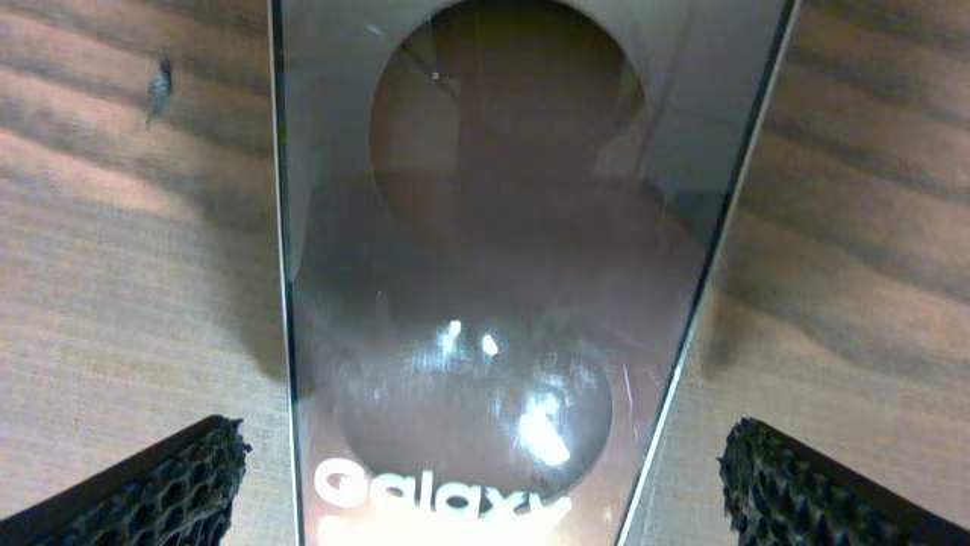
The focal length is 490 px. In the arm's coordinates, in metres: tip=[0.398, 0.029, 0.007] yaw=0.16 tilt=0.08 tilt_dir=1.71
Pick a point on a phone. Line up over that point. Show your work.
Phone: pixel (517, 134)
Spot straight below the gripper: (484, 397)
Error right in the picture ~ 0.005 m
Error up in the picture ~ 0.058 m
Picture right, in the arm's axes = (cos(yaw), sin(yaw)) = (cos(0.16), sin(0.16)) = (0.987, 0.159)
Picture up, in the arm's axes = (-sin(yaw), cos(yaw)) = (-0.159, 0.987)
Move = error right * picture right + error up * picture up = 0.005 * (0.987, 0.159) + 0.058 * (-0.159, 0.987) = (-0.004, 0.058) m
New position = tip + move = (0.398, 0.029) + (-0.004, 0.058) = (0.394, 0.087) m
Distance to move = sqrt((-0.004)**2 + 0.058**2) = 0.058 m
Lined up before the move (within 0.02 m)? 0.058 >= 0.02, so no
